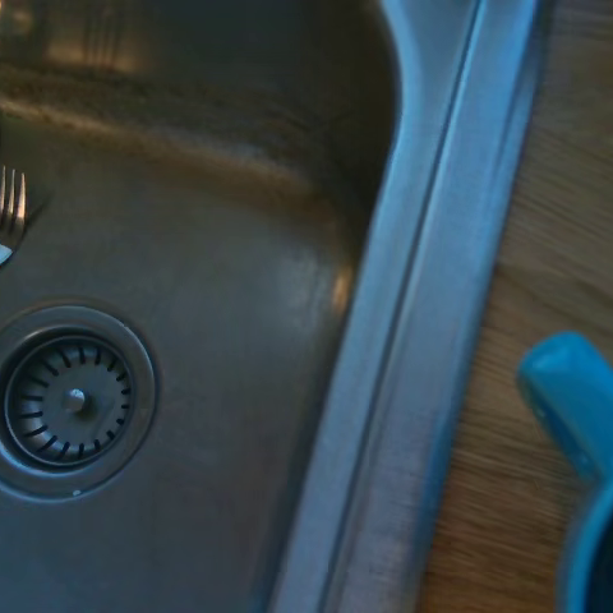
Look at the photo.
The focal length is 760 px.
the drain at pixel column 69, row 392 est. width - 7.8 centimeters
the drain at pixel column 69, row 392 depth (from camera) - 46.0 centimeters
